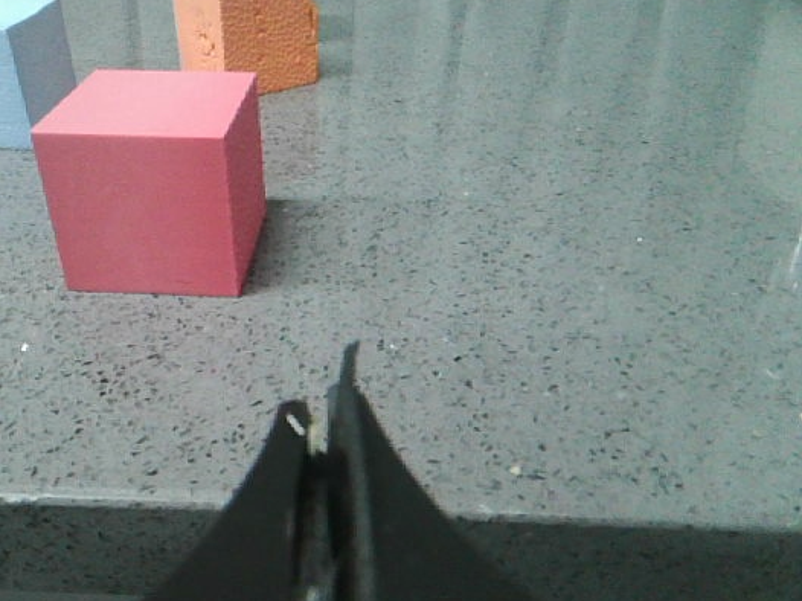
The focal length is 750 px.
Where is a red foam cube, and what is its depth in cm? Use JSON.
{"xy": [148, 154], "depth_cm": 23.3}
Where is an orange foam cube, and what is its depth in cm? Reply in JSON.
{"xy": [246, 16], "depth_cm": 40.2}
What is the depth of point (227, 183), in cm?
23.5
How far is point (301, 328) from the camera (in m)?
0.243
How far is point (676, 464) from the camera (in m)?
0.191
